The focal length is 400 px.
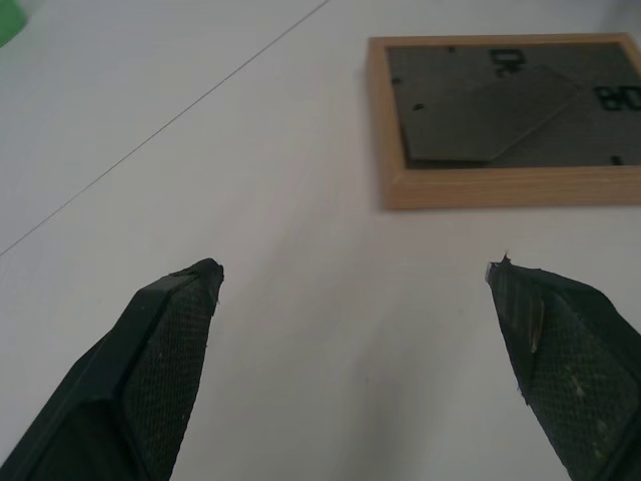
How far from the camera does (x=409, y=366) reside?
0.562 ft

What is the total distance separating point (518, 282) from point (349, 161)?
0.543 ft

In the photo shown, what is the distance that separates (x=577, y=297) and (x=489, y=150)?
0.140 m

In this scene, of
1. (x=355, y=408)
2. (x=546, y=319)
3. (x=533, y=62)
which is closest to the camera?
(x=546, y=319)

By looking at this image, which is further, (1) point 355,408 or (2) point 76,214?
(2) point 76,214

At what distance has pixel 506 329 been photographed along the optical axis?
0.092 metres

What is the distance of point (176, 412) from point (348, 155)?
193 mm

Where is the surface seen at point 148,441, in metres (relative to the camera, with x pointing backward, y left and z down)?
(-0.063, 0.028, 0.032)

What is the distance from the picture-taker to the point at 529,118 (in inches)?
8.07

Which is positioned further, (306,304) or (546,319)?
(306,304)

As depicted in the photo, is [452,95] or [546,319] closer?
[546,319]

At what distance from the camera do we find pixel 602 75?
22.2cm

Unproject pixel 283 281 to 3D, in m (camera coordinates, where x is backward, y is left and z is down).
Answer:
(-0.197, 0.018, 0.019)

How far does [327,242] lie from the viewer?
0.689 ft

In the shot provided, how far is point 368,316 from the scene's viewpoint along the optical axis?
186 mm

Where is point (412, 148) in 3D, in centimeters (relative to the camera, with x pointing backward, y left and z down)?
(-19.7, -4.6, -4.7)

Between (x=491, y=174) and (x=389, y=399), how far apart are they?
0.377ft

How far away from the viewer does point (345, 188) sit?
0.228 m

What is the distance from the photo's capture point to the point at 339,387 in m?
0.168

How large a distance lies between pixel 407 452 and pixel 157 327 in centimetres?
12.7

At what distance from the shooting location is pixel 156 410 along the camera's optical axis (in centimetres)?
6.5

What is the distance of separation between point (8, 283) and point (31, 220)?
0.041 m

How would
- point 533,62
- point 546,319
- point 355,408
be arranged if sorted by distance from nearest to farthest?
point 546,319, point 355,408, point 533,62
